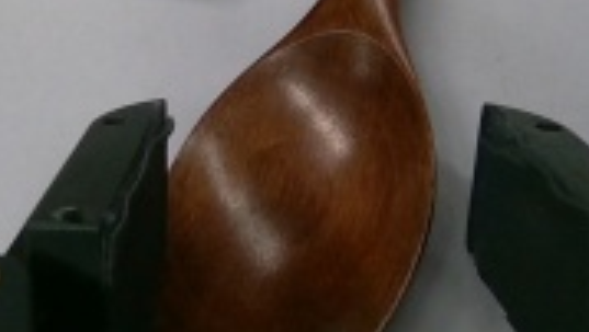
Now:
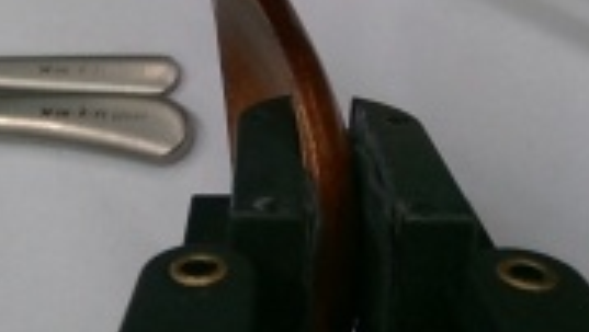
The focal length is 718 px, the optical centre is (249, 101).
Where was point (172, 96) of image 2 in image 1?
out of view
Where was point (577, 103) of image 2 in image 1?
out of view
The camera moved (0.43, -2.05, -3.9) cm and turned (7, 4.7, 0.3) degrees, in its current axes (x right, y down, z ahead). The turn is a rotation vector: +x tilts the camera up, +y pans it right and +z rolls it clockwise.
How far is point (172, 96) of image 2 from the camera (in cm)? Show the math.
Same point in image 1: out of view, so can't triangulate
Depth ≈ 18.9 cm
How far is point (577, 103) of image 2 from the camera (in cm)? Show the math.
Same point in image 1: out of view, so can't triangulate
Depth ≈ 17.1 cm
